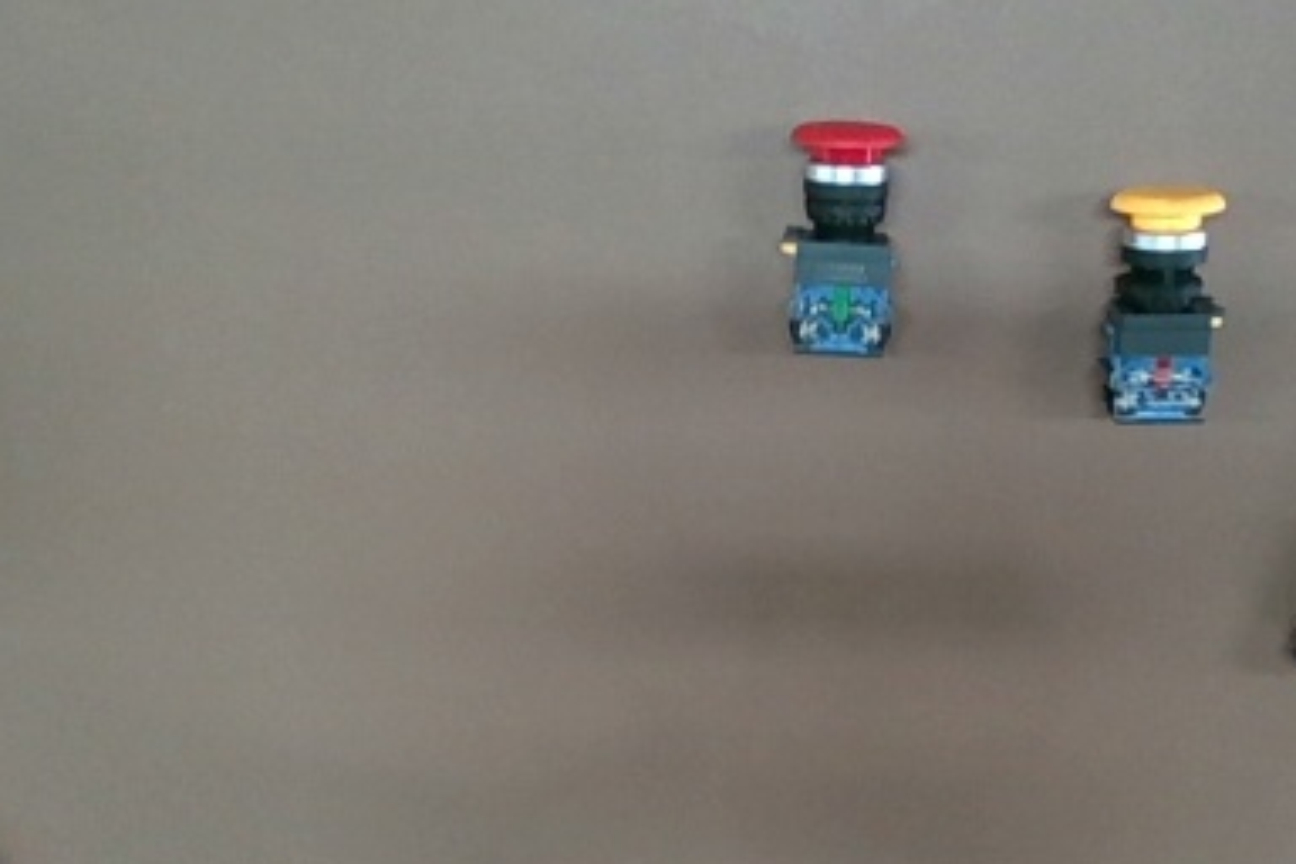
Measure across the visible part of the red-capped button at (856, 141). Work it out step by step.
Physical size ≈ 3.7 cm
Opposite edges: (794, 141), (902, 141)
Size in pixels = 902 - 794 = 108 px
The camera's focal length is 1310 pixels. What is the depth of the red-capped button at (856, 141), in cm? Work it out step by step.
Distance = focal length · physical size / size in pixels = 1310 · 3.7 / 108 = 44.9 cm
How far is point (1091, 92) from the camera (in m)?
0.455
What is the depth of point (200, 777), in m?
0.558
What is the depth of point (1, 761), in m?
0.558
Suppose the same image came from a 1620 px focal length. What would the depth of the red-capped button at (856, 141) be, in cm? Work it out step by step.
Distance = focal length · physical size / size in pixels = 1620 · 3.7 / 108 = 55.5 cm
